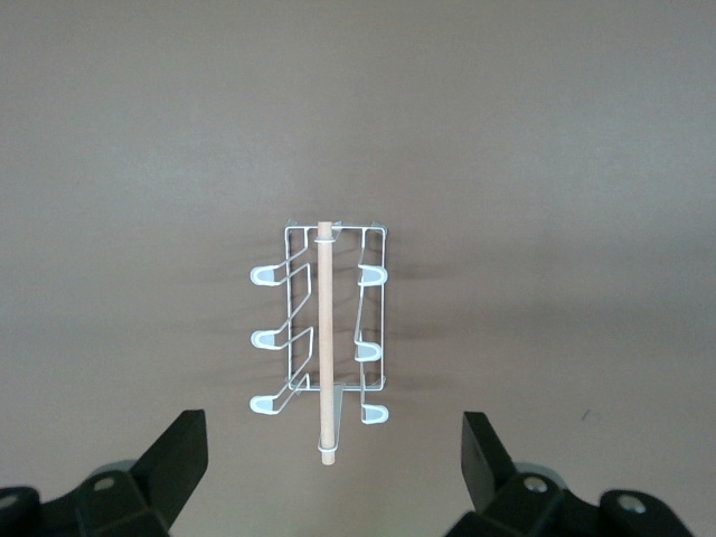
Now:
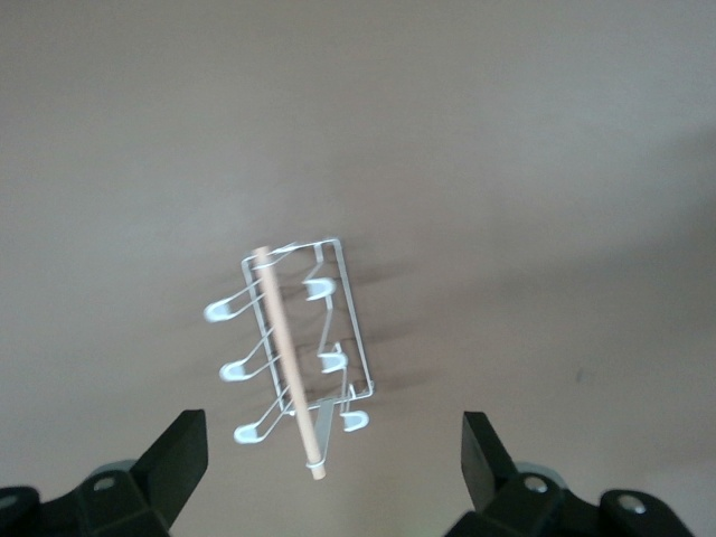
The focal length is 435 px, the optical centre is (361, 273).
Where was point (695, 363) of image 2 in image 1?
[700, 426]
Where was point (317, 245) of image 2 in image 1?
[364, 230]
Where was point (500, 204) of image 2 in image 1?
[552, 230]
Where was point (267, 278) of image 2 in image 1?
[326, 254]
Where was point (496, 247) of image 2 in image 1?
[537, 272]
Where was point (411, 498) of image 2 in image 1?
[394, 498]
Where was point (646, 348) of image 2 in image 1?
[656, 402]
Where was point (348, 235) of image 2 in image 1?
[394, 227]
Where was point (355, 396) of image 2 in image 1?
[365, 387]
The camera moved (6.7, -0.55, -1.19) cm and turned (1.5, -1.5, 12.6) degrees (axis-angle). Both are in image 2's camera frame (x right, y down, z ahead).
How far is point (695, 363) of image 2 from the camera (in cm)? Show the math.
Match in image 1: (700, 426)
Lens distortion: small
Without the rotation = (700, 426) rotated by (-1.5, 1.5, -12.6) degrees = (749, 361)
Shift in x = 749 - 695 = 54 px
Pixels from centre = 749 - 361 = 388 px
Depth = (focal length * move right - pixels from centre * move ahead) / shift = (435 * 6.7 - 388 * (-1.19)) / 54 = (2914.5 - (-461.72)) / 54 = 3376.22 / 54 = 62.5 cm
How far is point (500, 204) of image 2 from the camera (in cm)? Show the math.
Match in image 1: (552, 230)
Lens distortion: small
Without the rotation = (552, 230) rotated by (-1.5, 1.5, -12.6) degrees = (552, 199)
Shift in x = 552 - 500 = 52 px
Pixels from centre = 552 - 361 = 191 px
Depth = (focal length * move right - pixels from centre * move ahead) / shift = (435 * 6.7 - 191 * (-1.19)) / 52 = (2914.5 - (-227.29)) / 52 = 3141.79 / 52 = 60.4 cm
